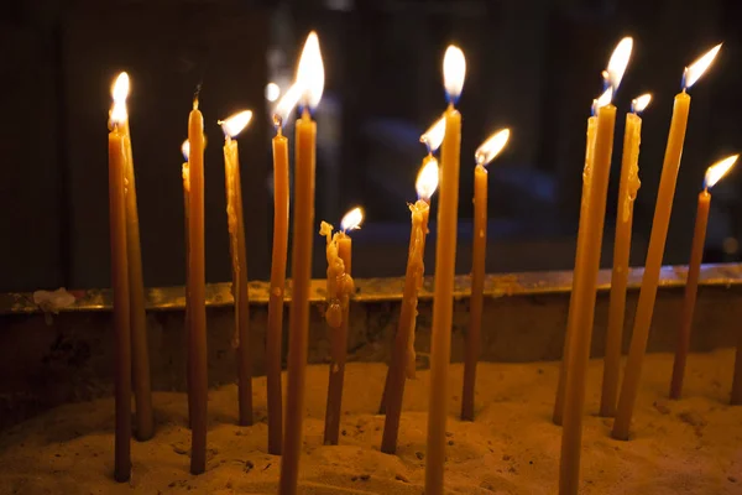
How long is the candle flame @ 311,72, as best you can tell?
3.0 cm
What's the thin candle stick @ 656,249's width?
0.7 cm
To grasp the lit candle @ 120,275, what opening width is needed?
0.7 cm
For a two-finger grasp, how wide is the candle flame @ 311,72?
1.0 cm
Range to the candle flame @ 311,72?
44.0 cm
